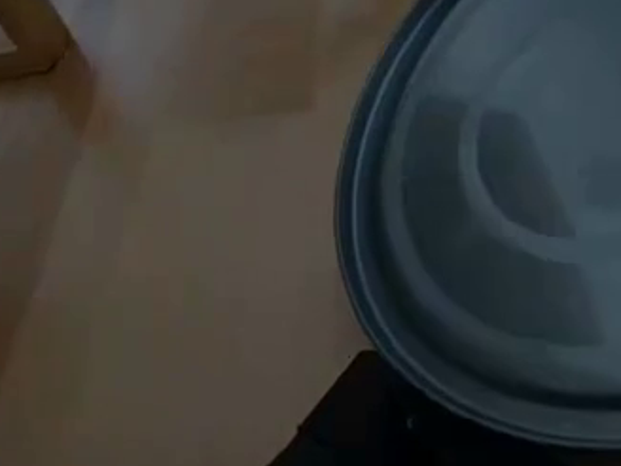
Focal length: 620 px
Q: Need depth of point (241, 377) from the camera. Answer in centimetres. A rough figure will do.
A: About 11 centimetres.
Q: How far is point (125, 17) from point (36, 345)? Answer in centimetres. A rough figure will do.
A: Around 12 centimetres.
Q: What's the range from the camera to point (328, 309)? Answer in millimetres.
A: 119 millimetres from the camera.
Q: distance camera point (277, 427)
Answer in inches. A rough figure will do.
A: Roughly 4 inches from the viewpoint.
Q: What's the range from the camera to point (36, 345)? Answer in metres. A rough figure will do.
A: Point (36, 345) sits about 0.13 metres away.
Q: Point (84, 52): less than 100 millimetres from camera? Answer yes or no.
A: no
